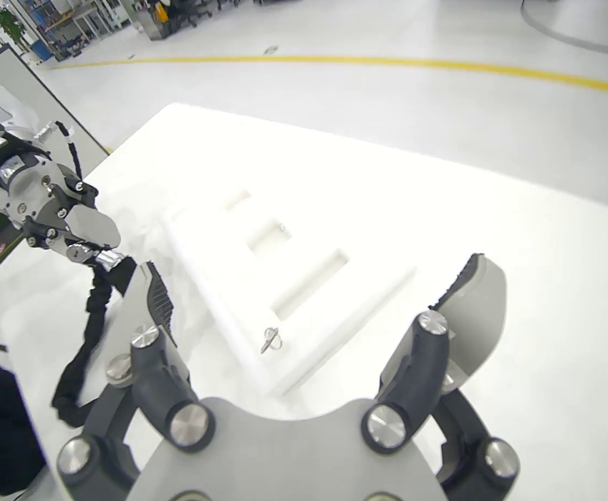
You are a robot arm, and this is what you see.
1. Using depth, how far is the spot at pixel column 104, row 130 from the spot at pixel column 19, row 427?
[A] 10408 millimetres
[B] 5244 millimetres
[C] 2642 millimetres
C
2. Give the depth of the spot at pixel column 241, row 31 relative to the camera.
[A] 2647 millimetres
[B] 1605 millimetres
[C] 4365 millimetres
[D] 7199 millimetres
A
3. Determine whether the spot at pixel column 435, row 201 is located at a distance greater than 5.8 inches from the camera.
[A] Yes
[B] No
A
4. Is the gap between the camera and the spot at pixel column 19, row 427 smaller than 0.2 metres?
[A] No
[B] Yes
A
